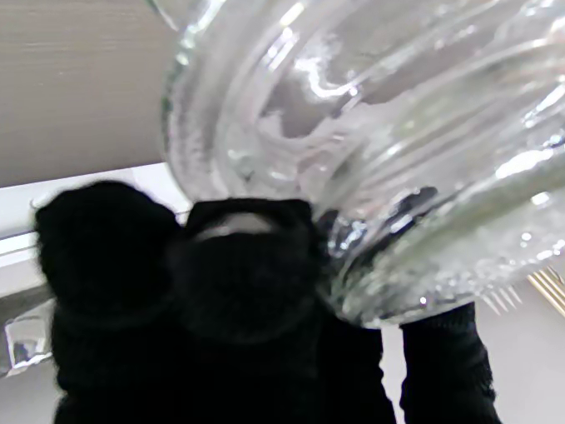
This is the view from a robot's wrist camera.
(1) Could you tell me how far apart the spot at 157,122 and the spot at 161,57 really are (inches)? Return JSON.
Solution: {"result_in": 3}
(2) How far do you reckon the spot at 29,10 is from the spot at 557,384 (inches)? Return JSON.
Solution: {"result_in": 20}
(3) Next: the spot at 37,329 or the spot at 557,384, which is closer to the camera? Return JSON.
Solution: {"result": "spot at 37,329"}
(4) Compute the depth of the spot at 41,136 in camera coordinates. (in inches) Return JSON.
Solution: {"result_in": 13}
